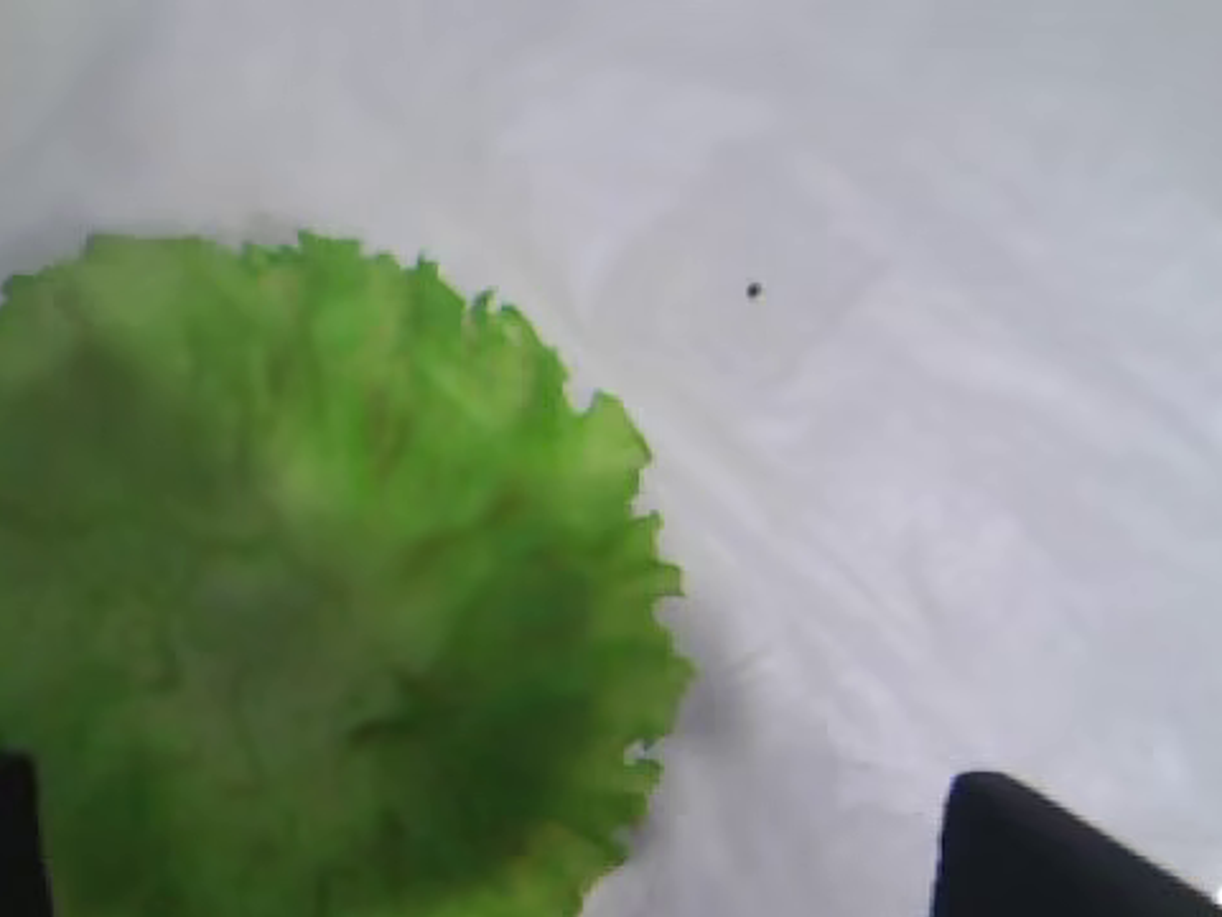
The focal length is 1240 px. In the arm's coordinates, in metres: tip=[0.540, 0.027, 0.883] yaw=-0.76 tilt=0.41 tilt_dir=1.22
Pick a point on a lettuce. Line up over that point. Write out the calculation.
Lettuce: pixel (260, 638)
Spot straight below the gripper: (560, 759)
Offset right in the picture ≈ -0.041 m
Offset up in the picture ≈ 0.016 m
Picture right, in the arm's axes = (cos(yaw), sin(yaw)) = (cos(-0.76), sin(-0.76)) = (0.725, -0.689)
Picture up, in the arm's axes = (-sin(yaw), cos(yaw)) = (0.689, 0.725)
Move = offset right * picture right + offset up * picture up = -0.041 * (0.725, -0.689) + 0.016 * (0.689, 0.725) = (-0.019, 0.040) m
Target = tip + move = (0.540, 0.027) + (-0.019, 0.040) = (0.521, 0.067) m
Length of the move = sqrt((-0.019)^2 + 0.040^2) = 0.044 m
Lined up to begin with (within 0.02 m)? 0.044 >= 0.02, so no
